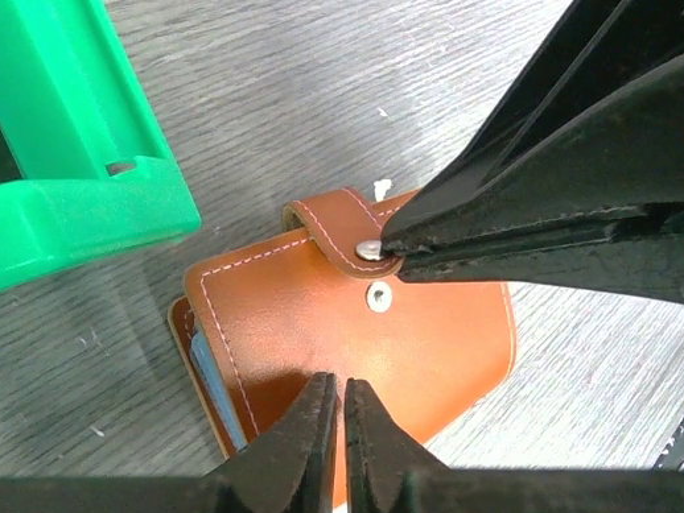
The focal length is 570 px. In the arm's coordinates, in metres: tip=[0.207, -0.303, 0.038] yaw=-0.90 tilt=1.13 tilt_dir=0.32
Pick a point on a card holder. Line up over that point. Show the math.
Card holder: at (299, 309)
Going straight down, the gripper lands at: (337, 388)
Error right in the picture ≈ -0.011 m
Error up in the picture ≈ 0.020 m
Picture right, in the arm's axes = (cos(yaw), sin(yaw)) = (cos(-0.90), sin(-0.90)) = (0.622, -0.783)
Picture up, in the arm's axes = (-sin(yaw), cos(yaw)) = (0.783, 0.622)
Move = error right × picture right + error up × picture up = -0.011 × (0.622, -0.783) + 0.020 × (0.783, 0.622) = (0.009, 0.021) m
Target = tip + move = (0.207, -0.303) + (0.009, 0.021) = (0.216, -0.282) m
Distance to move = √(0.009² + 0.021²) = 0.023 m
Lined up to begin with (within 0.02 m)? 0.023 ≥ 0.02, so no
